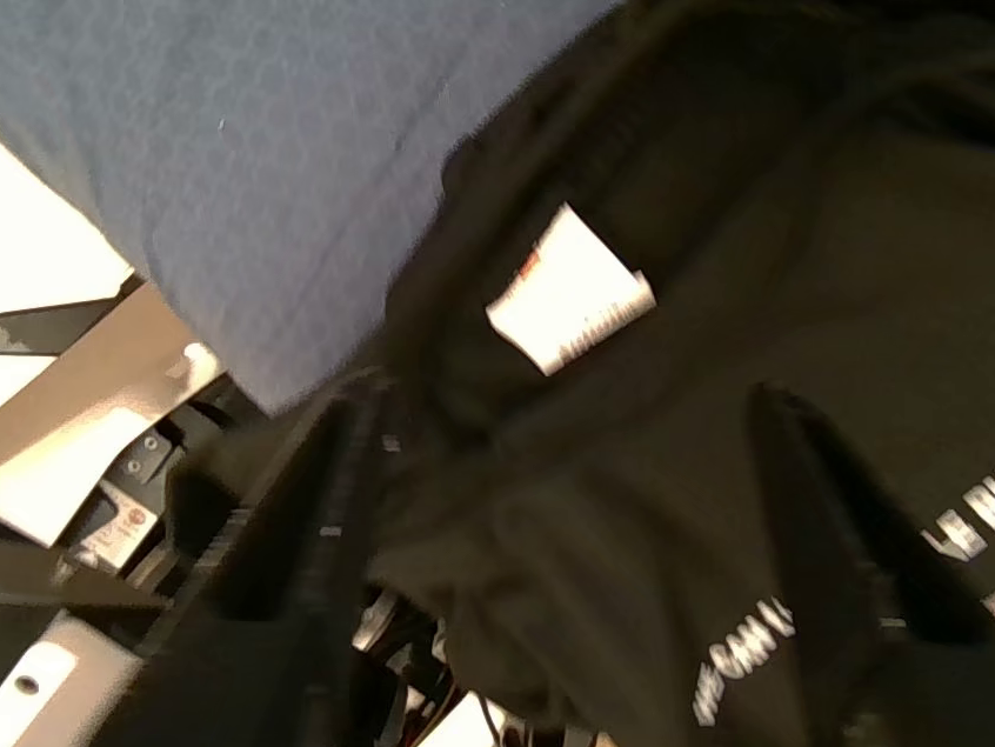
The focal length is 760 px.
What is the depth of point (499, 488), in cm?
19.1
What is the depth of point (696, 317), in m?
0.172
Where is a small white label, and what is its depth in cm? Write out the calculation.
Position in the image: (575, 295)
Endpoints: (520, 349), (611, 253)
Span in pixels = sqrt((611 - 520)^2 + (349 - 253)^2) = 132 px
Physical span: about 3.0 cm
Distance = focal length * physical span / span in pixels = 760 * 3.0 / 132 = 17.3 cm
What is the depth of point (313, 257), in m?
0.185
